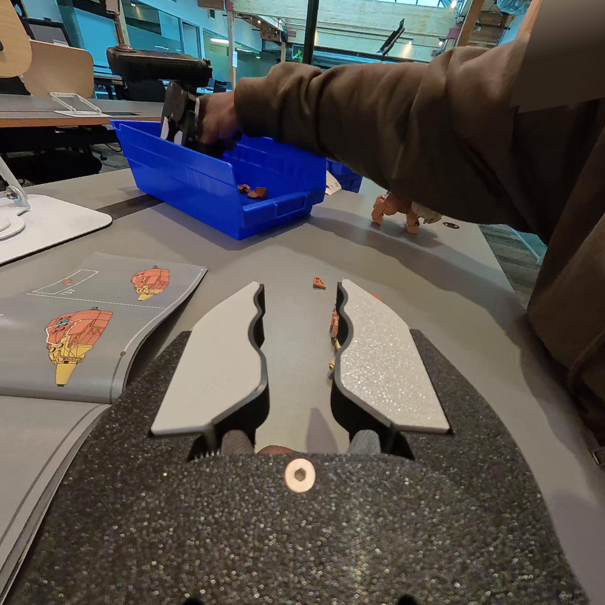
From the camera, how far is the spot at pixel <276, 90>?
37.1 cm.
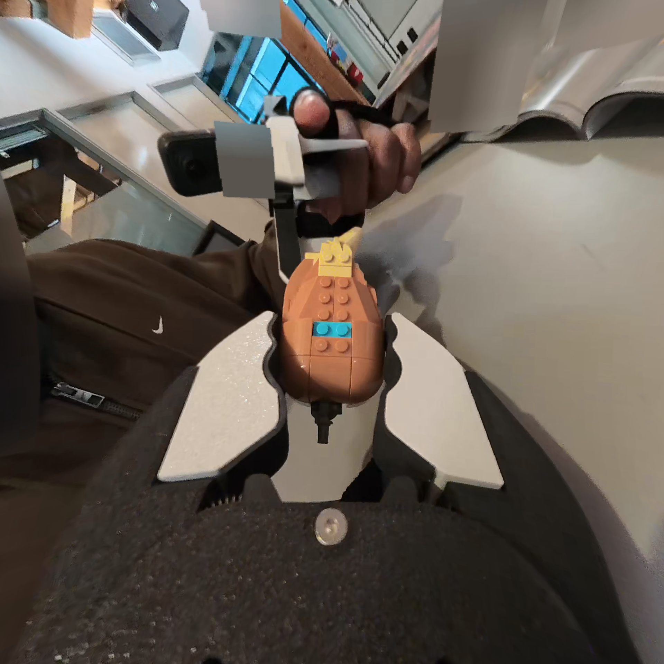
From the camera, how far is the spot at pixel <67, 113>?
203.3 cm.
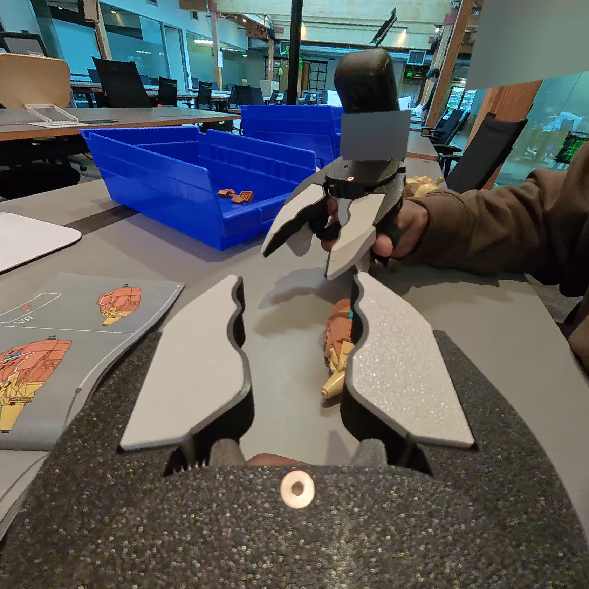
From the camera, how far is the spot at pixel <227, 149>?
53.5 cm.
